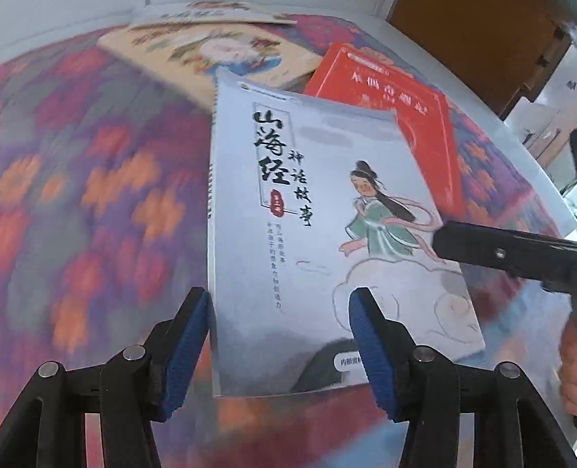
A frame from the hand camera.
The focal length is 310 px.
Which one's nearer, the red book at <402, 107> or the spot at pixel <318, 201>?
spot at pixel <318, 201>
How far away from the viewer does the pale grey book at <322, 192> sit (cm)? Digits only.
18.5
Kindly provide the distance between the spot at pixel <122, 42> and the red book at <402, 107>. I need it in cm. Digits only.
32.5
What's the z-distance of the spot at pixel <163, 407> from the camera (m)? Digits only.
0.063
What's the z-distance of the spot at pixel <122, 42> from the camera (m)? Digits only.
0.262
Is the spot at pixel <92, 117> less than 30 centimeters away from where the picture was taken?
yes
